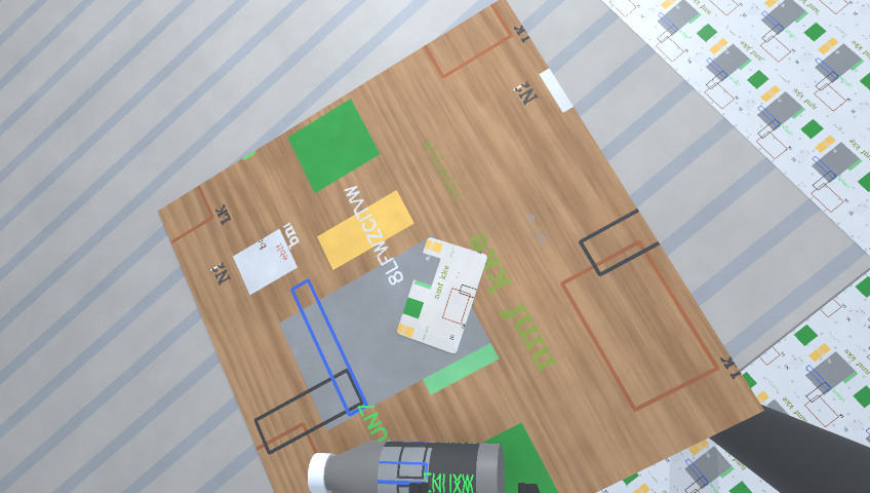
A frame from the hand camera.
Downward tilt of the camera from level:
75°
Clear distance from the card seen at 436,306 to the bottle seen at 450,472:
0.070 meters
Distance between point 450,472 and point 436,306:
0.132 meters
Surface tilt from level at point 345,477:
24°
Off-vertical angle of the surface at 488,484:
84°
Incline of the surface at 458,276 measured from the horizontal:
0°
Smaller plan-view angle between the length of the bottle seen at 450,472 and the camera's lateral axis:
1°
